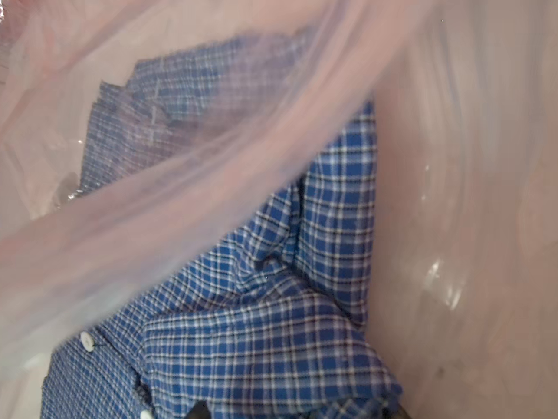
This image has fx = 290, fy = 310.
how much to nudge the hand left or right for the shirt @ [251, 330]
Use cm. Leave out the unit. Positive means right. -1.9
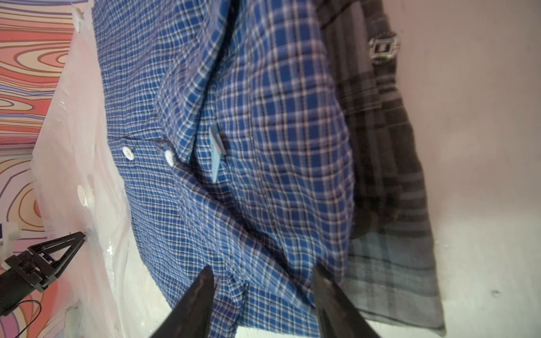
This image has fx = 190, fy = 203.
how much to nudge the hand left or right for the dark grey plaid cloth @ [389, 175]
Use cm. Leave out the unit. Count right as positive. 6.3
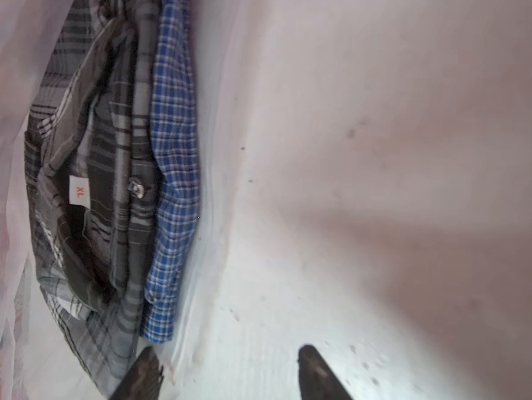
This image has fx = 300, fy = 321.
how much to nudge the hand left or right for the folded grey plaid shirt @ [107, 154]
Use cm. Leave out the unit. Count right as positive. -8.0
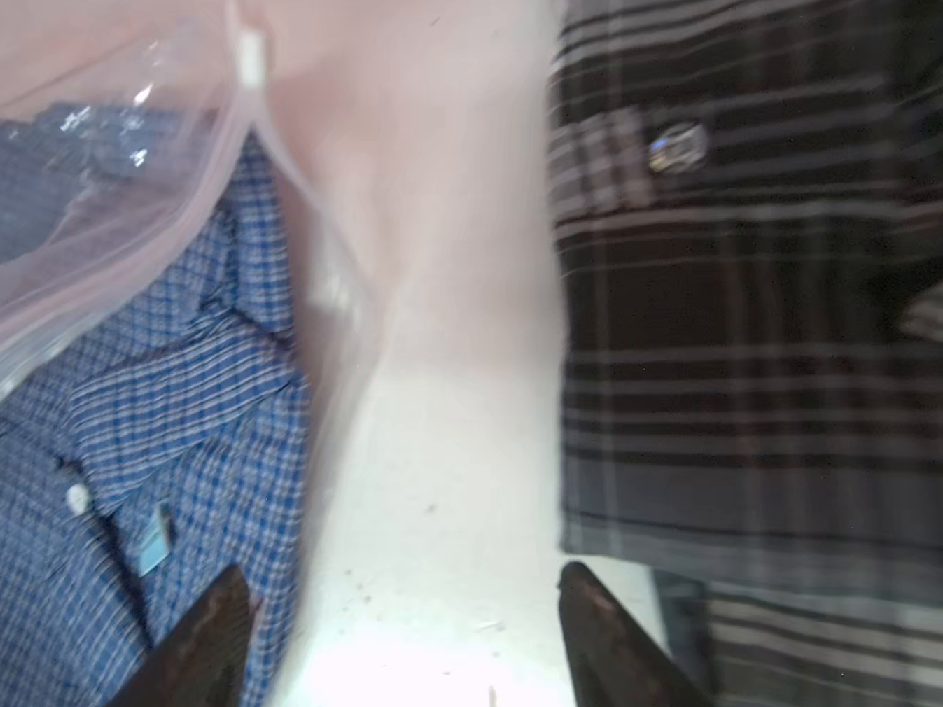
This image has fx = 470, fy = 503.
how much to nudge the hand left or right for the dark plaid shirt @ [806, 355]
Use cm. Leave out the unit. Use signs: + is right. 10.7
